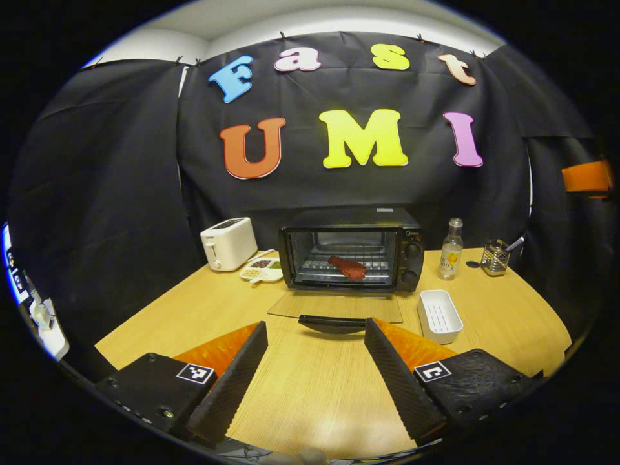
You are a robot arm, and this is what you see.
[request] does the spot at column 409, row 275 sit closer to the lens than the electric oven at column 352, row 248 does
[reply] Yes
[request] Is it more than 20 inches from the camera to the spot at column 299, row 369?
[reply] No
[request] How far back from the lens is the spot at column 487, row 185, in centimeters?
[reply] 60.9
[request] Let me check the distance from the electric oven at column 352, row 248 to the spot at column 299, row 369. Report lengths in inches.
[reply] 18.1
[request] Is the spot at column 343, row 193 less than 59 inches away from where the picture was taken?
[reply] Yes
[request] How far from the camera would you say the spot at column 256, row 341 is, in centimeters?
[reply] 11.5
